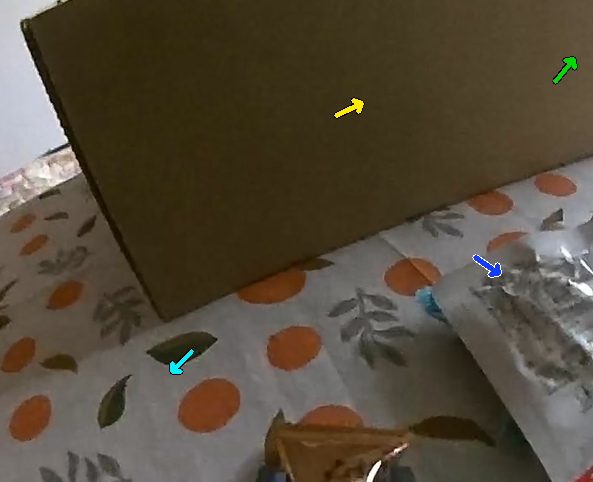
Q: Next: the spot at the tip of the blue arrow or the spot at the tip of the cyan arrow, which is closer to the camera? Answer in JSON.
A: {"answer": "spot at the tip of the blue arrow"}
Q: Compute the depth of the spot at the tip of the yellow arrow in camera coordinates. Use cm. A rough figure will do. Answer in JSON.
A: {"answer_cm": 17}
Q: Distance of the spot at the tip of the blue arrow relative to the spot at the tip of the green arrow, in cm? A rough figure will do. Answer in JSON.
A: {"answer_cm": 12}
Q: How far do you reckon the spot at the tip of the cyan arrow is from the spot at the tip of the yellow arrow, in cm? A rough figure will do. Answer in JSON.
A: {"answer_cm": 11}
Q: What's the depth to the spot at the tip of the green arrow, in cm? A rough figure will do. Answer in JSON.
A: {"answer_cm": 19}
